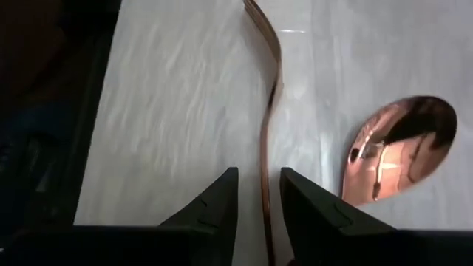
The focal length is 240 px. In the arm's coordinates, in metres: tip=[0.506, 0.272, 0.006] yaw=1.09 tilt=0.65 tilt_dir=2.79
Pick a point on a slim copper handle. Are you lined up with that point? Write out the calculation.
Slim copper handle: at (264, 151)
Where the gripper would land, going straight down: (260, 174)
Offset right in the picture: about 0.003 m
Offset up in the picture: about 0.010 m
Picture right, in the arm's axes = (cos(yaw), sin(yaw)) = (cos(1.09), sin(1.09)) = (0.462, 0.887)
Picture up, in the arm's axes = (-sin(yaw), cos(yaw)) = (-0.887, 0.462)
Move = offset right * picture right + offset up * picture up = 0.003 * (0.462, 0.887) + 0.010 * (-0.887, 0.462) = (-0.007, 0.007) m
Target = tip + move = (0.506, 0.272) + (-0.007, 0.007) = (0.499, 0.279) m
Distance to move = sqrt((-0.007)^2 + 0.007^2) = 0.010 m
Lined up (within 0.02 m)? 0.010 < 0.02, so yes
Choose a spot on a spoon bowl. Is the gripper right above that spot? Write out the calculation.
Spoon bowl: at (400, 148)
Where the gripper would land, going straight down: (260, 174)
Offset right in the picture: about 0.060 m
Offset up in the picture: about 0.010 m
Picture right, in the arm's axes = (cos(yaw), sin(yaw)) = (cos(1.09), sin(1.09)) = (0.462, 0.887)
Picture up, in the arm's axes = (-sin(yaw), cos(yaw)) = (-0.887, 0.462)
Move = offset right * picture right + offset up * picture up = 0.060 * (0.462, 0.887) + 0.010 * (-0.887, 0.462) = (0.019, 0.058) m
Target = tip + move = (0.506, 0.272) + (0.019, 0.058) = (0.525, 0.330) m
Distance to move = sqrt(0.019^2 + 0.058^2) = 0.061 m
Lined up (within 0.02 m)? 0.061 >= 0.02, so no
